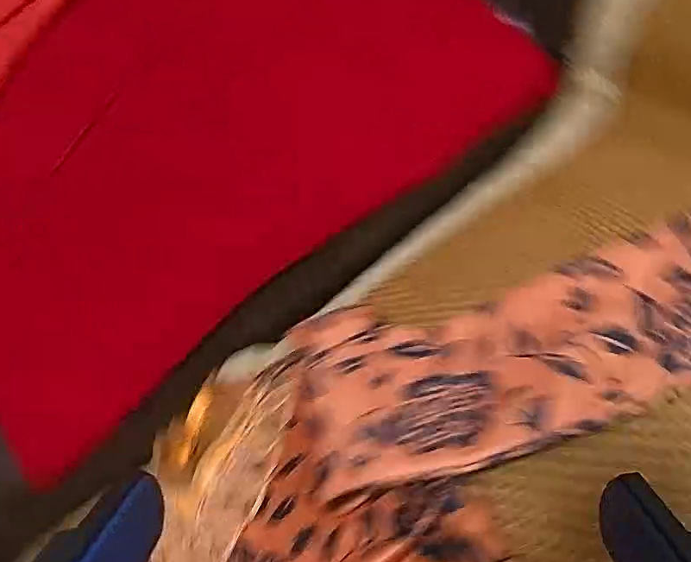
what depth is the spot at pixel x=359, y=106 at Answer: I'd estimate 63.8 cm.
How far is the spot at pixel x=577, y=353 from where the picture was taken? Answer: Approximately 29.4 cm.
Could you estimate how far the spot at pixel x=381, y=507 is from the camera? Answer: Depth: 30.8 cm.
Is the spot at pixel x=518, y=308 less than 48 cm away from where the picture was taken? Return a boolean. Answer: True
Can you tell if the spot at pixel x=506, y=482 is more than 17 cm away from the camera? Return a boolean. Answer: True
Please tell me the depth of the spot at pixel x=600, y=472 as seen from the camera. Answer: Estimated at 25.0 cm.
